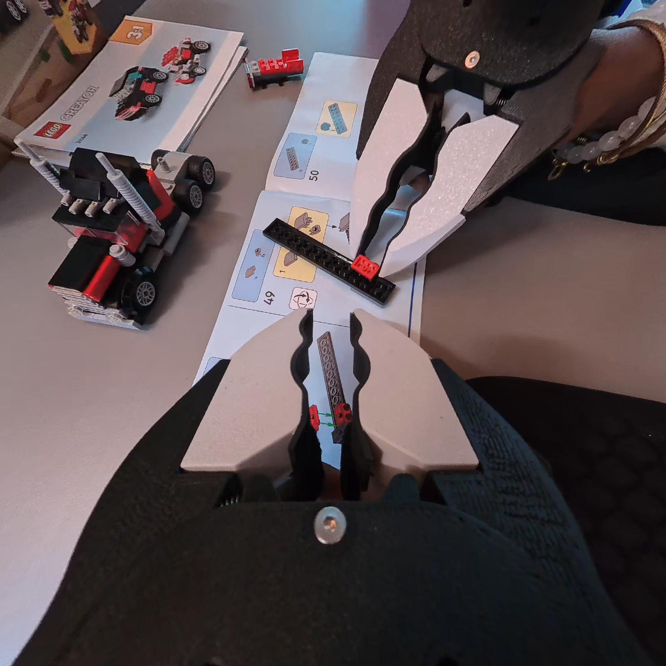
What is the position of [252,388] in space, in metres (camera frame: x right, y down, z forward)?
(-0.024, 0.016, 0.083)

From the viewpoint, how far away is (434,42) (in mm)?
130

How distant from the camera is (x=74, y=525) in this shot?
0.439 feet

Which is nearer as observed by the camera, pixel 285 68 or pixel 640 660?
pixel 640 660

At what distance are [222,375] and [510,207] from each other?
0.239 m

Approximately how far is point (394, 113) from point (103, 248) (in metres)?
0.170

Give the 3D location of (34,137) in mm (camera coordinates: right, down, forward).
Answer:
(-239, -157, 224)

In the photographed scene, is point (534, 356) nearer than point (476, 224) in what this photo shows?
Yes

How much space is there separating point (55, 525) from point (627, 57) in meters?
0.359

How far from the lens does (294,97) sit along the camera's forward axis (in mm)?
259

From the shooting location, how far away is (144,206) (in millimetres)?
150

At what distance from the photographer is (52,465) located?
143 mm

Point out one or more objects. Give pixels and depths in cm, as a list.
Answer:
- booklet page (252, 324): 17.5 cm
- closed booklet (119, 93): 25.2 cm
- red brick (364, 267): 17.6 cm
- grey counter (90, 396): 15.6 cm

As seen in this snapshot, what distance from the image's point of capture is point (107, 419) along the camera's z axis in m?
0.152

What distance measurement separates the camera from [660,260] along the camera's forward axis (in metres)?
0.199

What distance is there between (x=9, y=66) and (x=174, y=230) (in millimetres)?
194

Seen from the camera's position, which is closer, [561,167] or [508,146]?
[508,146]

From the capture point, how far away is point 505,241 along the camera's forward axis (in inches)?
7.98
